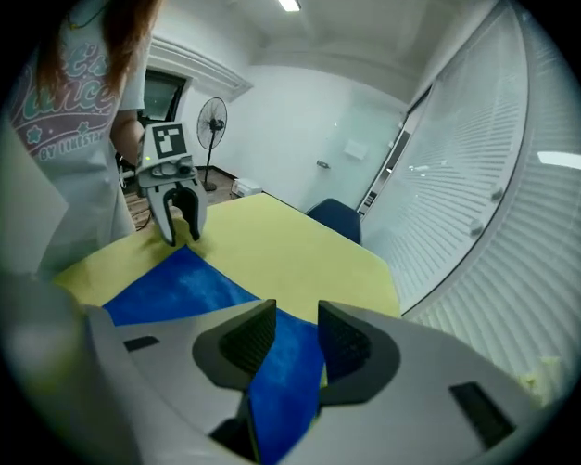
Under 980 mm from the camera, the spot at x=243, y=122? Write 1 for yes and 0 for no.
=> 0
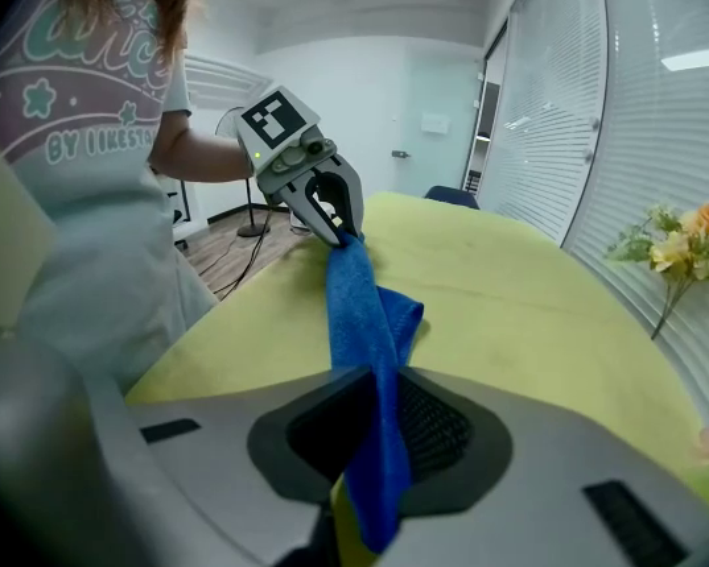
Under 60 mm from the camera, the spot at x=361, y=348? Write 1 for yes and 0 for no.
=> 0
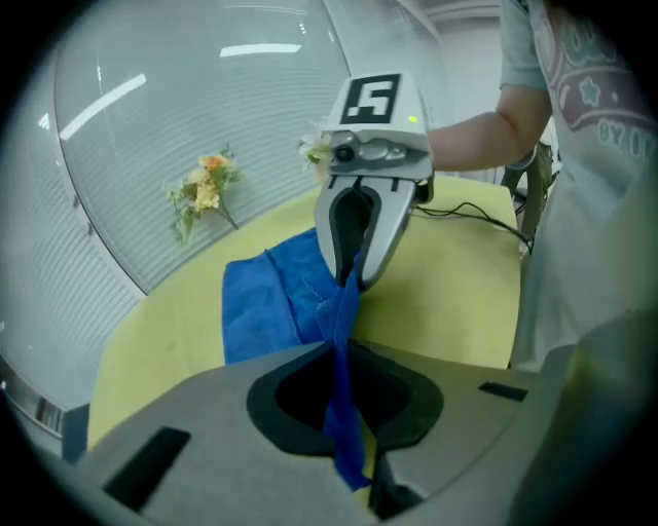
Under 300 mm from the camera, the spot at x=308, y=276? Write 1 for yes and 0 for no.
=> 1
